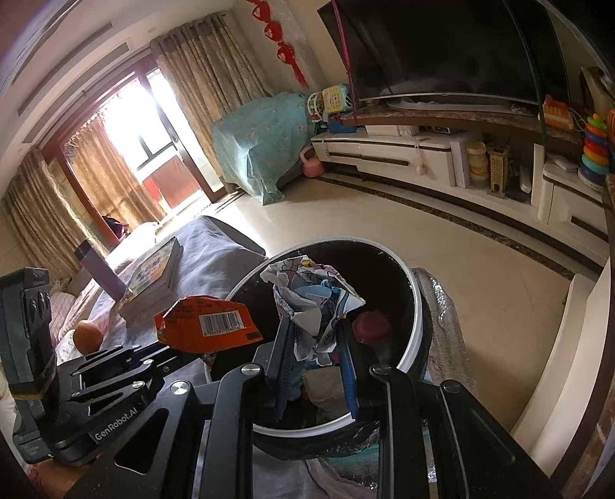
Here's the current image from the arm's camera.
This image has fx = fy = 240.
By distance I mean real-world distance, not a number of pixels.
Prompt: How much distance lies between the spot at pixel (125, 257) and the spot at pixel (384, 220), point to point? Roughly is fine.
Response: 183 cm

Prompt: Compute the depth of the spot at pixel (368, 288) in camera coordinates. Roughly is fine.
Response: 24 cm

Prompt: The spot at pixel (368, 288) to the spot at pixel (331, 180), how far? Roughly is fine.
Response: 155 cm

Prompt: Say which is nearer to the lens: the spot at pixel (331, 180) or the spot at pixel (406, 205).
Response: the spot at pixel (406, 205)

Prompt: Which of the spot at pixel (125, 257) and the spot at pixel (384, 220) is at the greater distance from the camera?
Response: the spot at pixel (125, 257)

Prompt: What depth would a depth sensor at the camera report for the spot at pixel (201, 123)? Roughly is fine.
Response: 194 cm

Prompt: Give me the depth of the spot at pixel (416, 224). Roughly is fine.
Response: 98 cm

